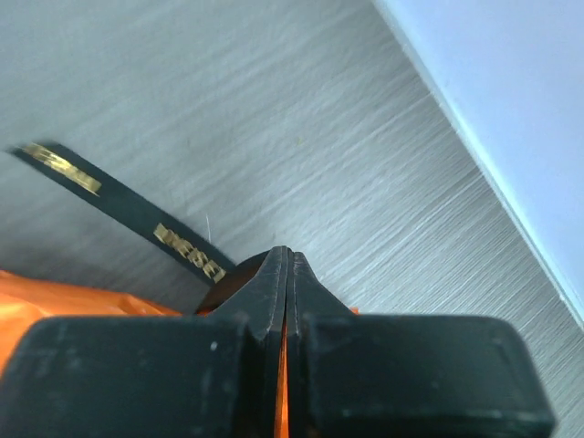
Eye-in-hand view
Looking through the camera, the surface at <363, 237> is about 0.304 metres away.
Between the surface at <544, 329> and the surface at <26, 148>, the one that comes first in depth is the surface at <26, 148>.
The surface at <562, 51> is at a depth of 0.267 metres.
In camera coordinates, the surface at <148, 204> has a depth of 0.268 metres.
